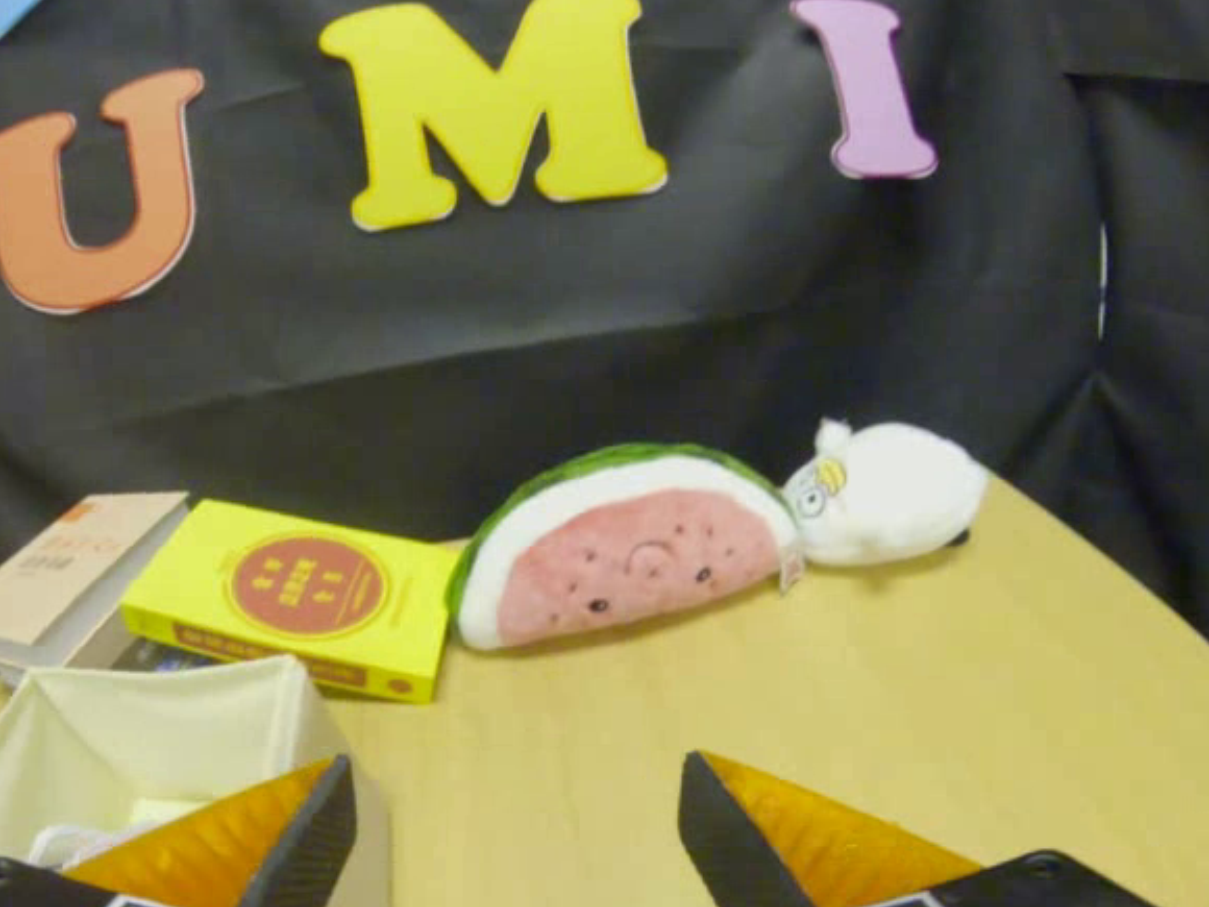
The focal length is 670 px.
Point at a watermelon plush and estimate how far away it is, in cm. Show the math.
Pixel: (647, 528)
Opposite edges: (453, 573), (780, 498)
Size in pixels = sqrt((780 - 453)^2 + (573 - 498)^2) = 335 px
Actual size ≈ 27.6 cm
Depth = focal length * actual size / size in pixels = 670 * 27.6 / 335 = 55.2 cm
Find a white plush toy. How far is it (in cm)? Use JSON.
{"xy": [889, 491], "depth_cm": 52.2}
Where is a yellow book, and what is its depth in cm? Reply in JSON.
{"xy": [267, 584], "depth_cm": 51.3}
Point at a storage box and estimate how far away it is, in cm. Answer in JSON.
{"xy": [119, 747], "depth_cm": 32.7}
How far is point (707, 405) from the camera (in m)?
0.806
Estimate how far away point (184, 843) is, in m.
0.095
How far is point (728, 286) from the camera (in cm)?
74.1
